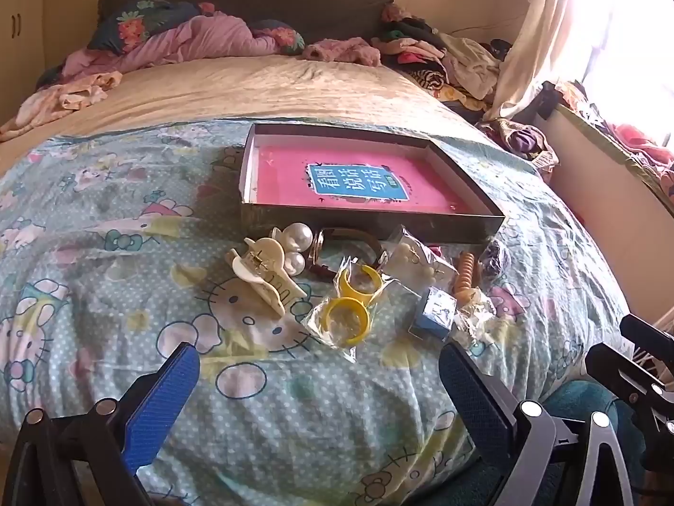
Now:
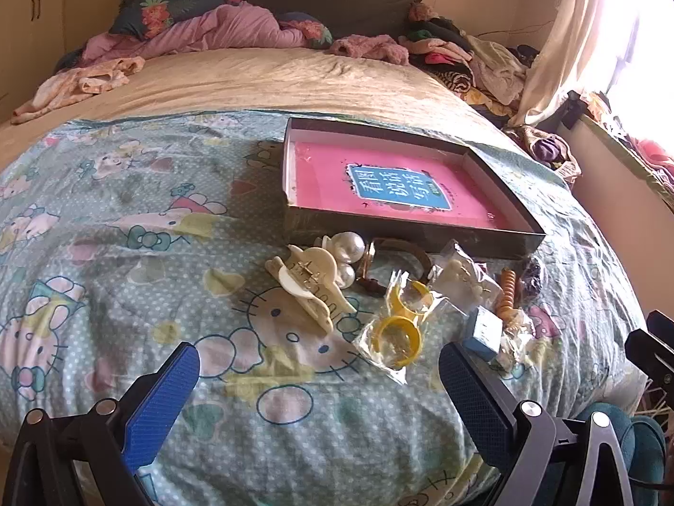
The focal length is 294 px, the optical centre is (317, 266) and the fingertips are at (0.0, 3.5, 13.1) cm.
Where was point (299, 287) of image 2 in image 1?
[251, 273]
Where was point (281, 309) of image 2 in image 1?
[238, 296]
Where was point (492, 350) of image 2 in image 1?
[444, 327]
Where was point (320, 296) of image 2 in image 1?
[274, 283]
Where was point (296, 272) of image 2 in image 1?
[248, 260]
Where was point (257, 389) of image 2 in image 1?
[217, 367]
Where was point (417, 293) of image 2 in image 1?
[367, 276]
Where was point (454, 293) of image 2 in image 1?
[405, 275]
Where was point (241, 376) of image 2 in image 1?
[203, 357]
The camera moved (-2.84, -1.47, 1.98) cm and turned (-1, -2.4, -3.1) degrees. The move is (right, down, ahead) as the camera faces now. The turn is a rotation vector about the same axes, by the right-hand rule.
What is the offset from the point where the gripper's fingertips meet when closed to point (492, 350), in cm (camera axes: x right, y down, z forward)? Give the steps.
In image 1: (444, 327)
Lens distortion: too large to triangulate
Depth ≈ 19.3 cm
Right of the camera ≈ 13.6 cm
Down from the camera ≈ 6.6 cm
Offset = (right, down, depth) - fingertips = (13.6, 6.6, 19.3) - (0.0, 3.5, 13.1) = (13.6, 3.1, 6.2) cm
If I closed now, would that point be between the fingertips? no
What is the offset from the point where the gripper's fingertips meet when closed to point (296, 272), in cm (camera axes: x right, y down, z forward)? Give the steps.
In image 1: (248, 260)
Lens distortion: small
With the camera's turn undone = (248, 260) rotated by (1, 2.4, 3.1) degrees = (261, 252)
Parallax in x = 261 - 296 = -35 px
Pixels from centre = 261 - 317 = -56 px
Depth = (focal length * move right - pixels from centre * move ahead) / parallax = (294 * (-2.84) - (-56) * 1.98) / (-35) = (-834.96 - (-110.88)) / (-35) = -724.08 / (-35) = 20.7 cm
Right of the camera = (x - centre x) * depth / focal length = (296 - 317) * 20.7 / 294 = -1.5 cm
Down from the camera = (y - centre y) * depth / focal length = (272 - 266) * 20.7 / 294 = 0.4 cm
Offset = (right, down, depth) - fingertips = (-1.5, 0.4, 20.7) - (0.0, 3.5, 13.1) = (-1.5, -3.1, 7.6) cm
If I closed now, would that point be between the fingertips? no
